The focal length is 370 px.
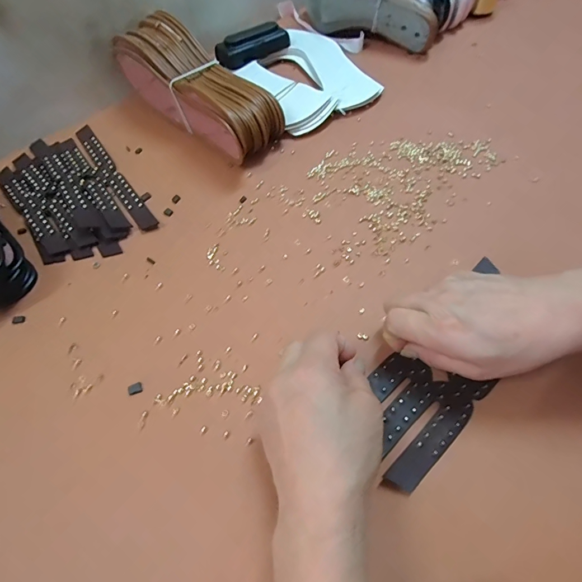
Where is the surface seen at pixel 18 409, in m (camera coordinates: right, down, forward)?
(-0.207, 0.090, 0.278)

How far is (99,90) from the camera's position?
48.8 cm

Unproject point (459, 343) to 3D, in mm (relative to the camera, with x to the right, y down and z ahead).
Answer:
(108, 33, 233)

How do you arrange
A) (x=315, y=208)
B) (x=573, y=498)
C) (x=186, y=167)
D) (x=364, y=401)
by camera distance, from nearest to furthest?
(x=364, y=401)
(x=573, y=498)
(x=315, y=208)
(x=186, y=167)

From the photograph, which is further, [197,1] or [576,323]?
[197,1]

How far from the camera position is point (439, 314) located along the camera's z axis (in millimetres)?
243

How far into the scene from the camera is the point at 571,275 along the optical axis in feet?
0.792

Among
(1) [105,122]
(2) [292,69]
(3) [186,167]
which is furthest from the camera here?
(2) [292,69]

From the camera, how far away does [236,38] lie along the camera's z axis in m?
0.513

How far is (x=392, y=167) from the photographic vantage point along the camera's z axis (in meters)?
0.410

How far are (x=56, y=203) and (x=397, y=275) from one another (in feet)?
1.185

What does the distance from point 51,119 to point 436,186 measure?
48.7cm

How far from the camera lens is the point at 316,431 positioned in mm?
195

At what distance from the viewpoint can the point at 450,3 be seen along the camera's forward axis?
0.528m

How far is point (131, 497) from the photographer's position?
0.251 m

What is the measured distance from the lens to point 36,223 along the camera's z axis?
379 mm

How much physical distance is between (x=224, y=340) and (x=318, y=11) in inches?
21.36

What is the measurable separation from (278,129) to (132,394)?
323 millimetres

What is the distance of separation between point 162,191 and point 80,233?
9.6cm

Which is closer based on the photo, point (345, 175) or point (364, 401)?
point (364, 401)

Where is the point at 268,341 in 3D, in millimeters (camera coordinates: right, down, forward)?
(-19, 42, 303)

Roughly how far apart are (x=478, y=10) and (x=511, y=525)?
725 mm

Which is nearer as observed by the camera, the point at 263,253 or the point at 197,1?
the point at 263,253
